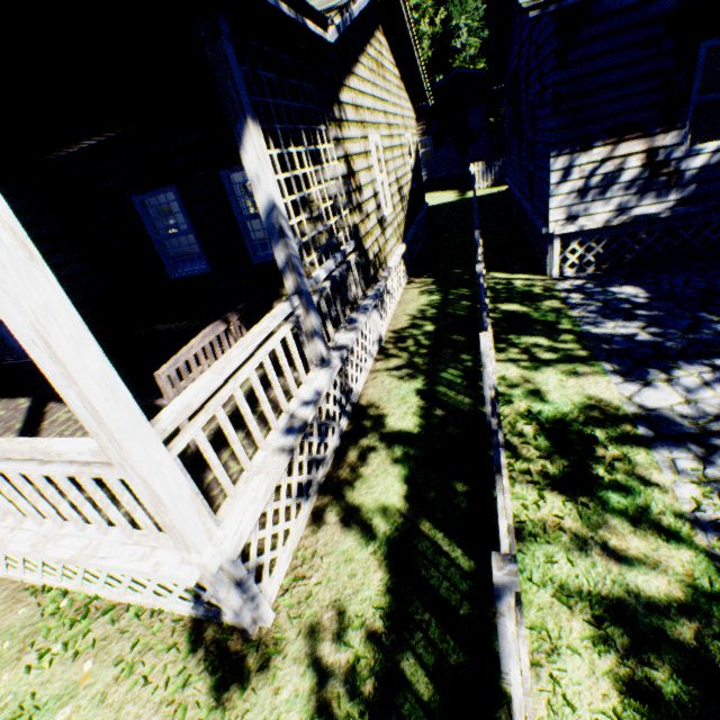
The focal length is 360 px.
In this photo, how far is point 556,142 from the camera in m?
6.74

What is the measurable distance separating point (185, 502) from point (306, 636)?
1.62 metres

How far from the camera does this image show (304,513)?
3869 millimetres

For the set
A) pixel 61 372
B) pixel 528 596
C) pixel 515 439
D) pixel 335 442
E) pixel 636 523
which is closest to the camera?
pixel 61 372

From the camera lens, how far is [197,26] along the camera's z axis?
9.71 feet

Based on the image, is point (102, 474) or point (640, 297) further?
point (640, 297)

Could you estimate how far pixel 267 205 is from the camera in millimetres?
3621

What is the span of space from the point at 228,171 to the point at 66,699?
664 centimetres

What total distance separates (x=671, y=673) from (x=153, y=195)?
28.5 ft

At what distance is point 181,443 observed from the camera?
7.82 feet

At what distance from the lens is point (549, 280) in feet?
26.0

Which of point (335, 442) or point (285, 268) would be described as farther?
point (335, 442)

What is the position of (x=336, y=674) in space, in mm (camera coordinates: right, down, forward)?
(-171, 2325, 2662)

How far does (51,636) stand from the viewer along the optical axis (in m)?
3.43

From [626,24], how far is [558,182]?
7.63 ft

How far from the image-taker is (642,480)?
342 centimetres

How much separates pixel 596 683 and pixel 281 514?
2621 millimetres

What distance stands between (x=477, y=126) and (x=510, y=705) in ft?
94.2

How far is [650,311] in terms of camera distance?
5.93m

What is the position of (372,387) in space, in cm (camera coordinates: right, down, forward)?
(21, 45, 586)

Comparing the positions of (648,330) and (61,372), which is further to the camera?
(648,330)

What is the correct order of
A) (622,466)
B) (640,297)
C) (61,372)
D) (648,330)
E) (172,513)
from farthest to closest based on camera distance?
(640,297), (648,330), (622,466), (172,513), (61,372)

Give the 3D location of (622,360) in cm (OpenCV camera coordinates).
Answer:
(365, 1, 500)
